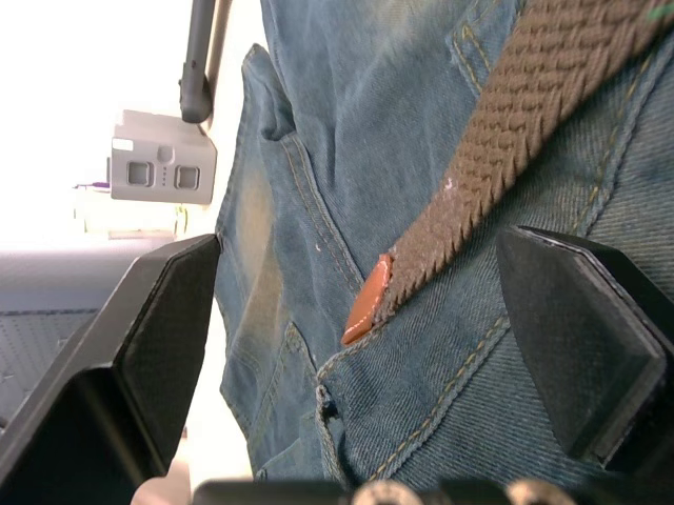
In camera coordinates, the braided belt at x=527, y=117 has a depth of 0.089 metres.
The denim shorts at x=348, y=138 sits 0.167 metres from the camera.
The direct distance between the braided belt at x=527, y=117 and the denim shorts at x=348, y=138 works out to 0.087 metres.
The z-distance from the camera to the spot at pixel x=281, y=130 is 0.267 metres.
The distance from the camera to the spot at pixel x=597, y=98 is 0.081 metres.
